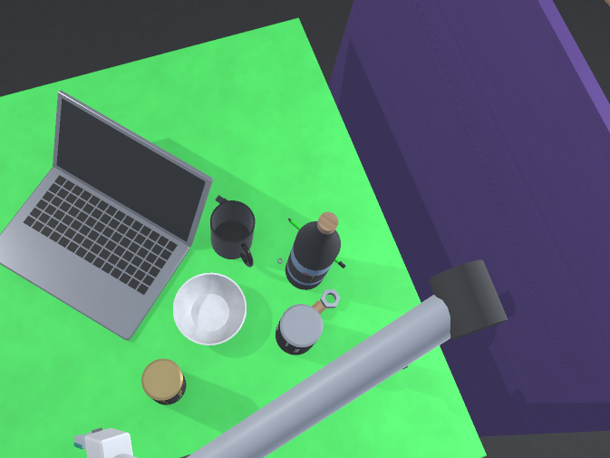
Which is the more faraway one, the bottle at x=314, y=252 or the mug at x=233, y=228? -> The mug is farther.
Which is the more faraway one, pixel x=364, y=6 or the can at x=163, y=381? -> Pixel x=364, y=6 is farther.
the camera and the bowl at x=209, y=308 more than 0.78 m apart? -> Yes.
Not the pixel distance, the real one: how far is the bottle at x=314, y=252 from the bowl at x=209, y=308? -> Just about 0.27 m.
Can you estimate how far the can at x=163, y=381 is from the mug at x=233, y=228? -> approx 0.34 m
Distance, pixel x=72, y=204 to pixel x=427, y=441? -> Close to 0.78 m.
